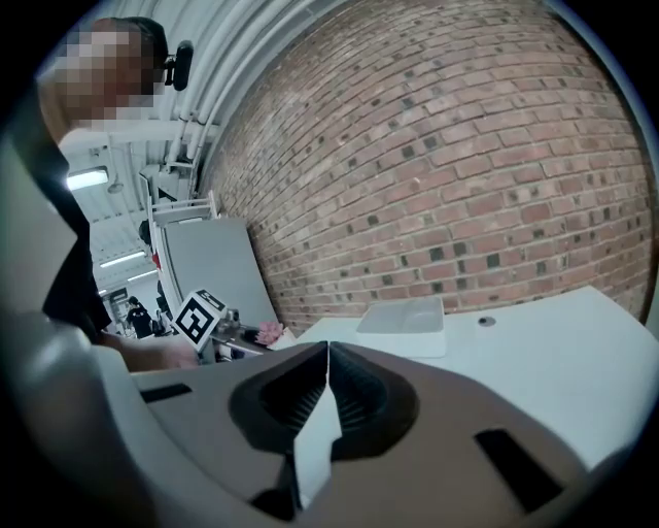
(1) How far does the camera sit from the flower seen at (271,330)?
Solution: 0.240 meters
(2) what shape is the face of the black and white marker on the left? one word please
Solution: square
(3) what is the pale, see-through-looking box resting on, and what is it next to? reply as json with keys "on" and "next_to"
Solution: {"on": "white table", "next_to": "brick wall"}
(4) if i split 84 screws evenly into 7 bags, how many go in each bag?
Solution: each bag gets 12 screws.
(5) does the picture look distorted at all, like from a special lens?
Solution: yes, it has a strong fisheye look with curved lines and dark corners.
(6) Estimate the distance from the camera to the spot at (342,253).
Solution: 0.660 meters
